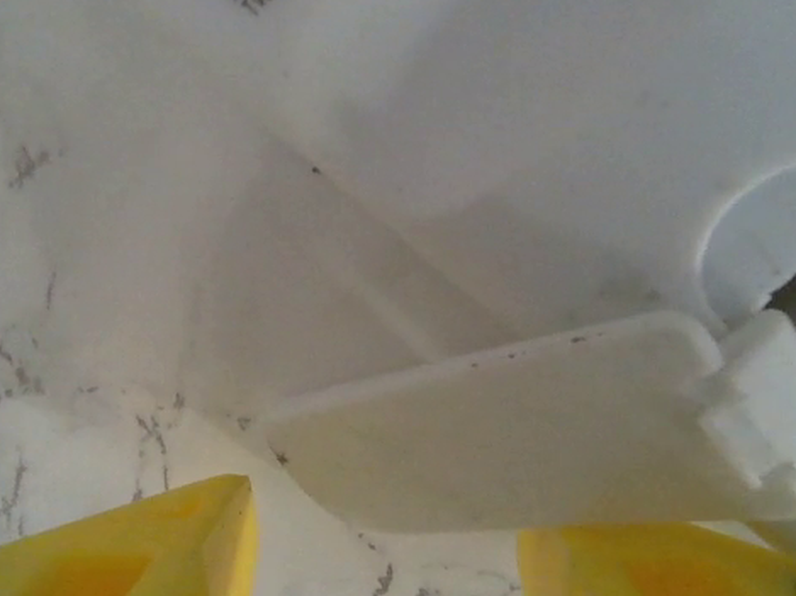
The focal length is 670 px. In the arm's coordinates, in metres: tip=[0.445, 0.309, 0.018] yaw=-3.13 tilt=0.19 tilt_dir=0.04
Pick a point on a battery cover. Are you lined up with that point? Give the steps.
Battery cover: pixel (521, 430)
Spot straight below the gripper: (389, 513)
Gap right in the image ≈ 0.015 m
Gap up in the image ≈ 0.029 m
Image right, in the arm's axes = (cos(yaw), sin(yaw)) = (cos(-3.13), sin(-3.13)) = (-1.000, -0.012)
Image up, in the arm's axes = (-sin(yaw), cos(yaw)) = (0.012, -1.000)
Move = gap right × image right + gap up × image up = 0.015 × (-1.000, -0.012) + 0.029 × (0.012, -1.000) = (-0.015, -0.029) m
Goal = tip + move = (0.445, 0.309) + (-0.015, -0.029) = (0.430, 0.280) m
Length of the move = √((-0.015)² + (-0.029)²) = 0.033 m
Lined up (within 0.02 m)? 0.033 ≥ 0.02, so no
